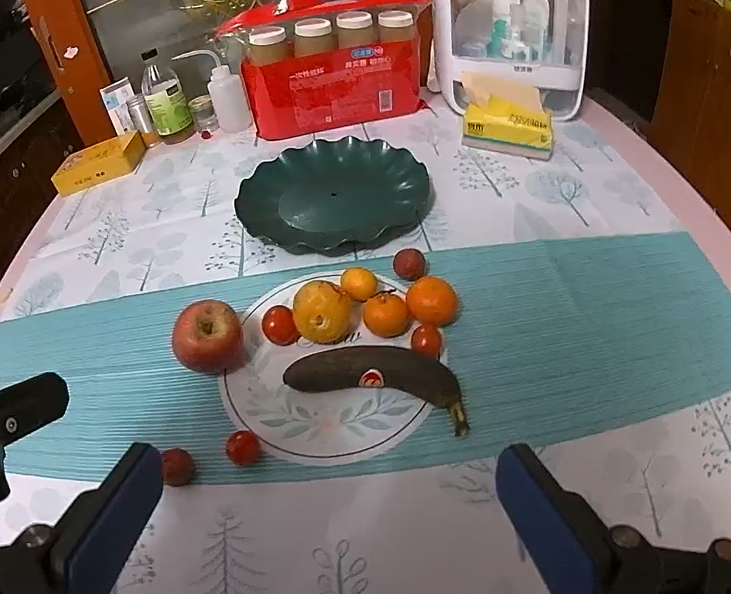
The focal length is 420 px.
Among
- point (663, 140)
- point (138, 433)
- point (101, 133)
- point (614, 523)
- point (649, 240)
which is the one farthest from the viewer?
point (663, 140)

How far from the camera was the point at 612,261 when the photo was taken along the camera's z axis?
425 millimetres

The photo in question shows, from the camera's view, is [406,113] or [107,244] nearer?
[107,244]

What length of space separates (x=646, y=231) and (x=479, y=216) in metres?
0.235

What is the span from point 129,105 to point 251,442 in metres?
0.726

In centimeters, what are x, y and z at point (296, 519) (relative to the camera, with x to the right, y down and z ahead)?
(-4.9, 16.3, 27.4)

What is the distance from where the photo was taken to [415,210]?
1.589ft

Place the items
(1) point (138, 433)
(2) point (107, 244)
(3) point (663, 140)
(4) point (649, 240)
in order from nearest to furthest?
(1) point (138, 433)
(4) point (649, 240)
(2) point (107, 244)
(3) point (663, 140)

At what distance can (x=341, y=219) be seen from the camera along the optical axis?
0.494 metres

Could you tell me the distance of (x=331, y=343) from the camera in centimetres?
37.9

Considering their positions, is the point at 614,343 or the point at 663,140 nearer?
the point at 614,343

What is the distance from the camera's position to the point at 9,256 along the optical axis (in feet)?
3.851

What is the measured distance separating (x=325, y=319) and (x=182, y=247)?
0.259m

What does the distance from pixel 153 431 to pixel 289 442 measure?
129 millimetres

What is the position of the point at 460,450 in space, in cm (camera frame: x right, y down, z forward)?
(7.5, 11.7, 30.3)

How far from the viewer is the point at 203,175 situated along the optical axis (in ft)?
2.031

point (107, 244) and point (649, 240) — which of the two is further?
point (107, 244)

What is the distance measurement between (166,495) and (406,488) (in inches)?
7.64

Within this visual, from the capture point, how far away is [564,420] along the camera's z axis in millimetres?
310

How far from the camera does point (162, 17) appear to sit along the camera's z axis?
63.5 cm

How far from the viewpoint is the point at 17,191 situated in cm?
124.9

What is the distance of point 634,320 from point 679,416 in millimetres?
112

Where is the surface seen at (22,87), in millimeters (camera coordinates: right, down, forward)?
(-1709, -1138, 1408)
